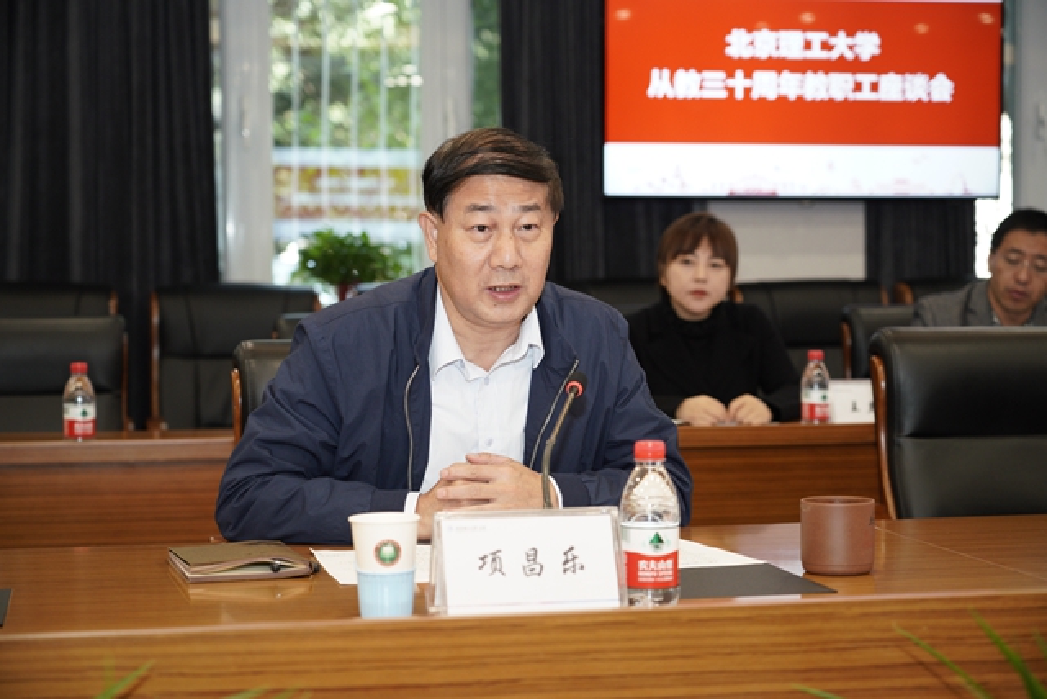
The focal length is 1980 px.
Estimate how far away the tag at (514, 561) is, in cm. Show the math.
Edges: (430, 564), (623, 559)
Actual size ≈ 19.5 cm
Size in the image = √((623 − 430)² + (564 − 559)²) = 193 px
Distance from the camera = focal length × actual size ÷ size in the image = 1980 × 19.5 ÷ 193 = 200.1 cm
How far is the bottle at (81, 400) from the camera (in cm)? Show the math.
Edges: (79, 361), (79, 439)
Actual size ≈ 15.5 cm
Size in the image = 439 − 361 = 78 px
Distance from the camera = focal length × actual size ÷ size in the image = 1980 × 15.5 ÷ 78 = 393.5 cm
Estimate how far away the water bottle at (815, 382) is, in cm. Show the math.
Edges: (815, 349), (815, 423)
Actual size ≈ 16.2 cm
Size in the image = 423 − 349 = 74 px
Distance from the camera = focal length × actual size ÷ size in the image = 1980 × 16.2 ÷ 74 = 433.5 cm
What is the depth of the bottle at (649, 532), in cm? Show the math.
Edges: (649, 440), (649, 605)
Actual size ≈ 16.8 cm
Size in the image = 605 − 440 = 165 px
Distance from the camera = focal length × actual size ÷ size in the image = 1980 × 16.8 ÷ 165 = 201.6 cm
